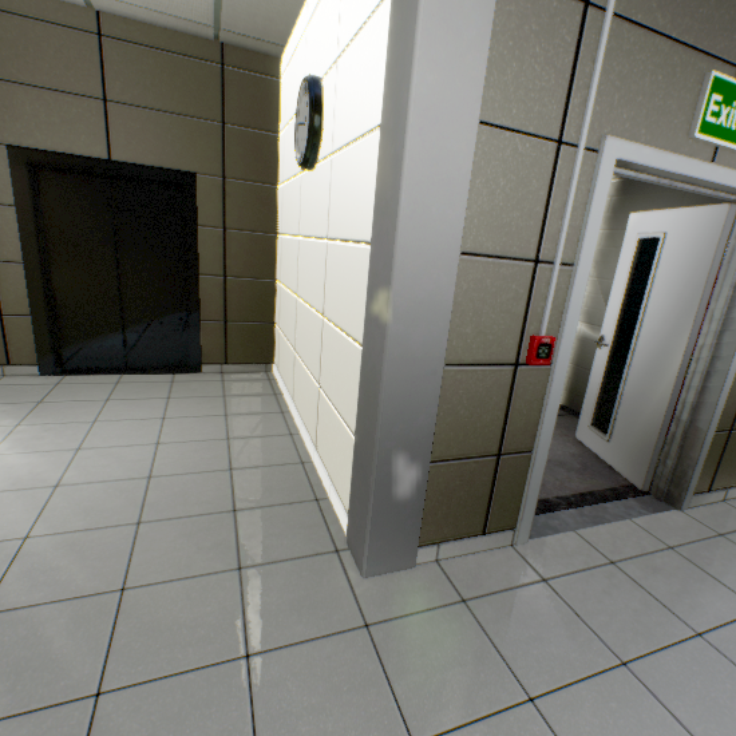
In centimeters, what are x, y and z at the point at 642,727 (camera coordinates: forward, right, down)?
(150, 103, 134)

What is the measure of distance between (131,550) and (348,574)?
1.11m

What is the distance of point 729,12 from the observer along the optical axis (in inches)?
75.6

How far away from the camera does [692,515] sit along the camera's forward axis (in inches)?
114

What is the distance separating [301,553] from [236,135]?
4.13 meters

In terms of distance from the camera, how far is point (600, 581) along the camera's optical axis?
2216mm

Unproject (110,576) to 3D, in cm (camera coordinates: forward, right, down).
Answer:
(206, -120, 98)

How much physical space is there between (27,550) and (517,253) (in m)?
2.76

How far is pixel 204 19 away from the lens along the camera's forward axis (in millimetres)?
3824

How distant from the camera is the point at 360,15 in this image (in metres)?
2.15

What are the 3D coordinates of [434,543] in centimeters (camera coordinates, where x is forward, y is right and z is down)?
(227, 36, 95)

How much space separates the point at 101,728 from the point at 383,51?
2756mm

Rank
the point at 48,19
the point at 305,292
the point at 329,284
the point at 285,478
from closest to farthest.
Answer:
the point at 329,284 < the point at 285,478 < the point at 305,292 < the point at 48,19

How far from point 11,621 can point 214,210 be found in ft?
12.8

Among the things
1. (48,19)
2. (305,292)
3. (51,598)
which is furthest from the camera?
(48,19)

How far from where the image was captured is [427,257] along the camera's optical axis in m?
1.76

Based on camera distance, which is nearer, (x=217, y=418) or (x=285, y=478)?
(x=285, y=478)

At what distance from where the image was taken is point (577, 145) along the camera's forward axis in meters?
1.86

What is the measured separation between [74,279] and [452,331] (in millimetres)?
4284

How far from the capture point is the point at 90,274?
456cm

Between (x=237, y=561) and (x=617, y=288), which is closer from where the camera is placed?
(x=237, y=561)

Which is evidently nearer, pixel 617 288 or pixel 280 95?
pixel 617 288

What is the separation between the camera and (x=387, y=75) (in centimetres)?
176
